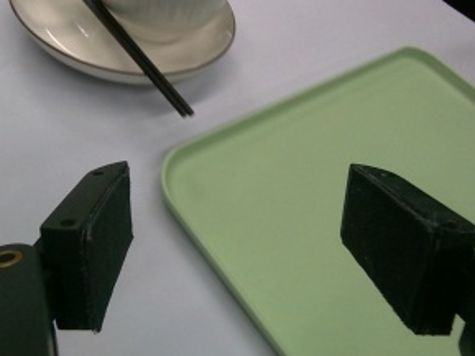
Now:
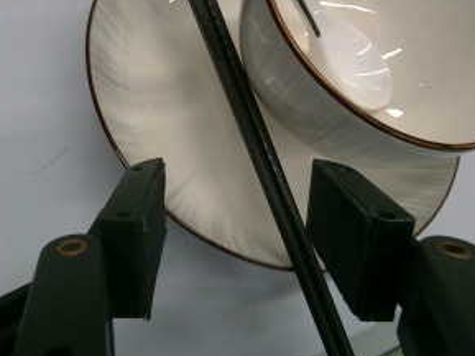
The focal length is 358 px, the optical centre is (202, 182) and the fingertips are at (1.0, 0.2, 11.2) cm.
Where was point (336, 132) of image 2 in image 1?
[160, 7]
